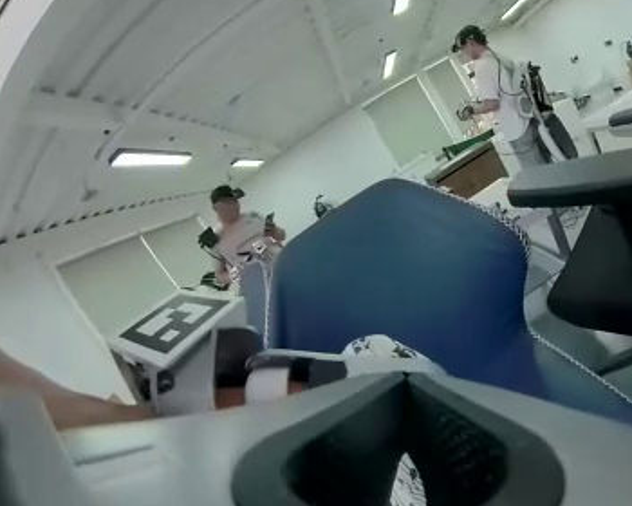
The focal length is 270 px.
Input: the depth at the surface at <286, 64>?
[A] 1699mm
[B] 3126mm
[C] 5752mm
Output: B
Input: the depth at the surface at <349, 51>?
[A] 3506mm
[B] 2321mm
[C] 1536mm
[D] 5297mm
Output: A
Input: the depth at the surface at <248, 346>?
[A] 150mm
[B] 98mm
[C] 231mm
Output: A
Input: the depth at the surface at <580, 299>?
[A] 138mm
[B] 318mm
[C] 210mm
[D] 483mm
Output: B
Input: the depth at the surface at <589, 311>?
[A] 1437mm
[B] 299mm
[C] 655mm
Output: B
